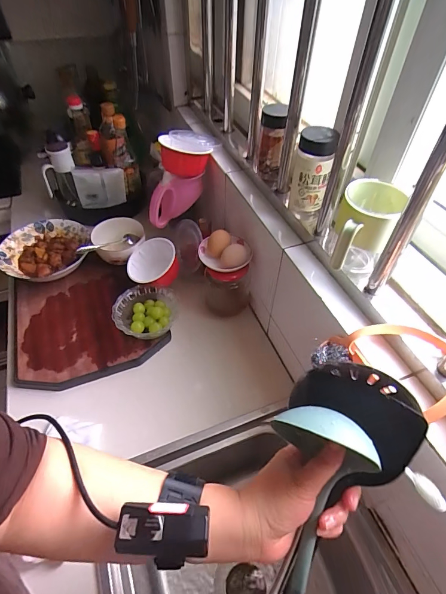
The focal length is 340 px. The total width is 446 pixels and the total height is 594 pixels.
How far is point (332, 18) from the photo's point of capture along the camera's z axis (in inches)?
17.70

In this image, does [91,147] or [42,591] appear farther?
[91,147]

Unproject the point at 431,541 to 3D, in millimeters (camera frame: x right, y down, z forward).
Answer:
(264, 310, 433)

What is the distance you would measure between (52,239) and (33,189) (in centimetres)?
44.4

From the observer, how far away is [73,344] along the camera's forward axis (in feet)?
2.236

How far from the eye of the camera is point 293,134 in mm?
544

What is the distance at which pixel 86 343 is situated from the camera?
2.242ft

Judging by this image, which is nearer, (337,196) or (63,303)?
(337,196)

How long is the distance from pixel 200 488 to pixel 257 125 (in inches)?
24.09

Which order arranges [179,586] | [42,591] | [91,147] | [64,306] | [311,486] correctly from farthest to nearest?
[91,147], [64,306], [179,586], [42,591], [311,486]

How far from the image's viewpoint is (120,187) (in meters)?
0.890

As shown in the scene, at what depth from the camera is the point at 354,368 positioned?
0.305 meters

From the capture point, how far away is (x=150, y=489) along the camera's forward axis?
0.300 metres

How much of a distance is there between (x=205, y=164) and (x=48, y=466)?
1.998 ft

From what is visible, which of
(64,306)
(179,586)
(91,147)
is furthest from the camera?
(91,147)

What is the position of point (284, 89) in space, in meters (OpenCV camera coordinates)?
(0.134, -0.450, 0.744)

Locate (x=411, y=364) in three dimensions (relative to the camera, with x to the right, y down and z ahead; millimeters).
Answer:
(225, 81, 409)

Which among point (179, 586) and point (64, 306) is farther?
point (64, 306)

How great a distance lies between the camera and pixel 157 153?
903mm

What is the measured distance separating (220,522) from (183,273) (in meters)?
0.579

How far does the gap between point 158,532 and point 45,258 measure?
2.329 feet

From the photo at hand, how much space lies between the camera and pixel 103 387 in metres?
0.647

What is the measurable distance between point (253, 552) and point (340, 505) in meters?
0.087
